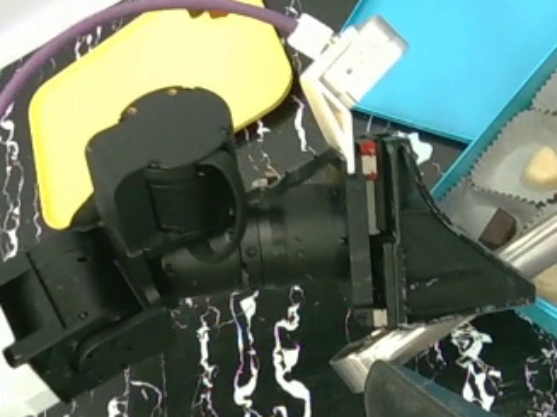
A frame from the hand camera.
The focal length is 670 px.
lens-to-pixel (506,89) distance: 569 mm.
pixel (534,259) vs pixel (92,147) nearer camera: Pixel (92,147).
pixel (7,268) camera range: 337 mm.
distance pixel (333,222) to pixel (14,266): 169 mm.
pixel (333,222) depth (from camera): 356 mm.
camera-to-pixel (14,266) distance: 336 mm.
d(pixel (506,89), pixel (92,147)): 380 mm.
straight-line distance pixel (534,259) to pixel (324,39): 169 mm.
